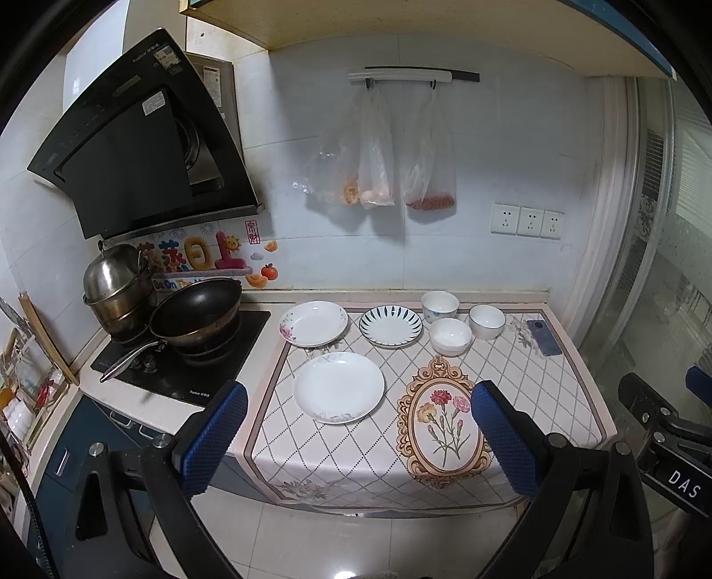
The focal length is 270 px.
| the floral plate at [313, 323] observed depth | 83 cm |
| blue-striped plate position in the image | [391, 325] |
